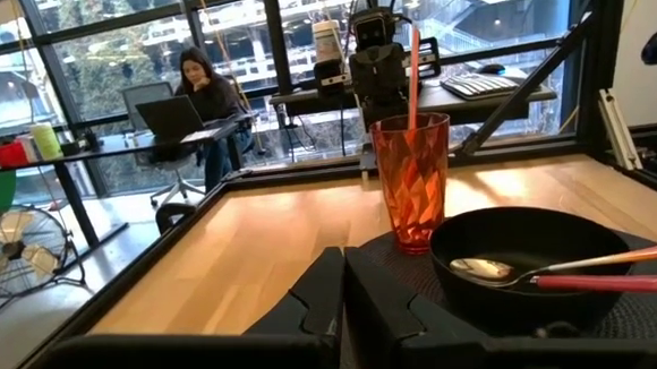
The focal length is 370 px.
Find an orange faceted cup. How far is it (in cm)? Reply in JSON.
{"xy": [412, 151], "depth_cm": 39.2}
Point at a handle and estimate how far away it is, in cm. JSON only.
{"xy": [594, 283], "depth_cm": 24.8}
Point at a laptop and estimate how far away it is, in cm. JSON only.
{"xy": [171, 117], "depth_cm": 223.1}
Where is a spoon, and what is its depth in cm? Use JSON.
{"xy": [488, 272], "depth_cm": 34.6}
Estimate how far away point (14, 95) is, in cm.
350.1
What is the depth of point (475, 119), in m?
0.94
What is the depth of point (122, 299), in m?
0.46
